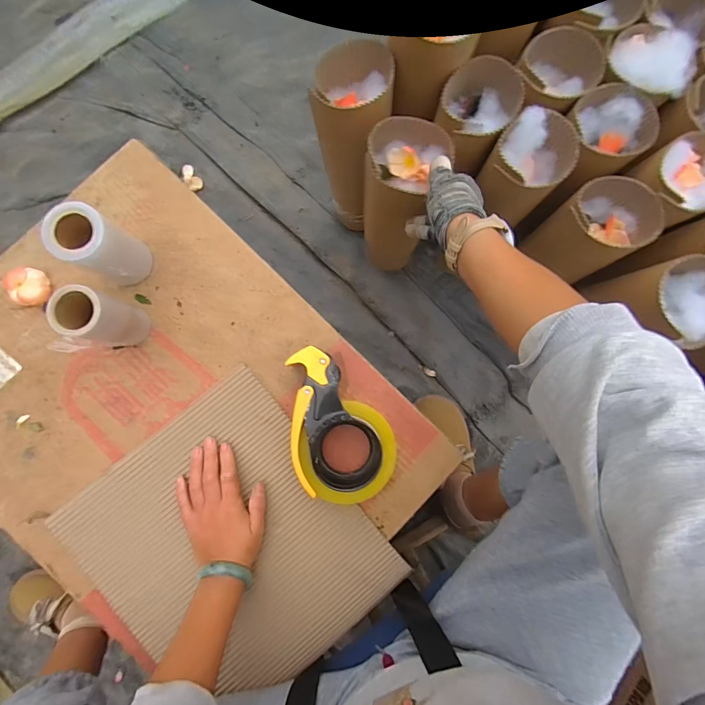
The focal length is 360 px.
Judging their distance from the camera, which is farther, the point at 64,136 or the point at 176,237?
the point at 64,136

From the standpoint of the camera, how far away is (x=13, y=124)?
0.70 metres

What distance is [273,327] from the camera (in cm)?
45.6

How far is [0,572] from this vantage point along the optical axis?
64.1 cm

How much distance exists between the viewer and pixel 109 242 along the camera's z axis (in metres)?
0.38

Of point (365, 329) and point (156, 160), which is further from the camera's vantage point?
point (365, 329)

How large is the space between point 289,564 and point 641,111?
0.67m

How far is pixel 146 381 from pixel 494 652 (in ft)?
1.56

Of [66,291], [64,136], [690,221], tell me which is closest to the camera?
[66,291]

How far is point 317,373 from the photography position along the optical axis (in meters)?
0.39

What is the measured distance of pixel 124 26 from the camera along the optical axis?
2.313ft

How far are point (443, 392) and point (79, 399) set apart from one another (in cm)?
56.0

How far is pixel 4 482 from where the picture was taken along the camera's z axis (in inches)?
16.93

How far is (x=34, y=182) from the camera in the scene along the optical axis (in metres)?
0.67

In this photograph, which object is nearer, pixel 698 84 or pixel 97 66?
pixel 698 84

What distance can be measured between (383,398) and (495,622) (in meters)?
0.25

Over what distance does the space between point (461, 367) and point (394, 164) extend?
0.39 metres

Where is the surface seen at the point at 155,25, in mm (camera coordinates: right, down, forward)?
(-382, -633, 705)

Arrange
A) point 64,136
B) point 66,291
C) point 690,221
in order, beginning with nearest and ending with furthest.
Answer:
1. point 66,291
2. point 690,221
3. point 64,136

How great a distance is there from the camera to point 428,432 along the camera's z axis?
1.494 ft

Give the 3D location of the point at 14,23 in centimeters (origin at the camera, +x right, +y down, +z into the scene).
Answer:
(-65.7, -63.9, 70.7)

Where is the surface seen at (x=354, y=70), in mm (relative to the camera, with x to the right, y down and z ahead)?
(2, -363, 468)

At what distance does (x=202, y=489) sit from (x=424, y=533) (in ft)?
1.43
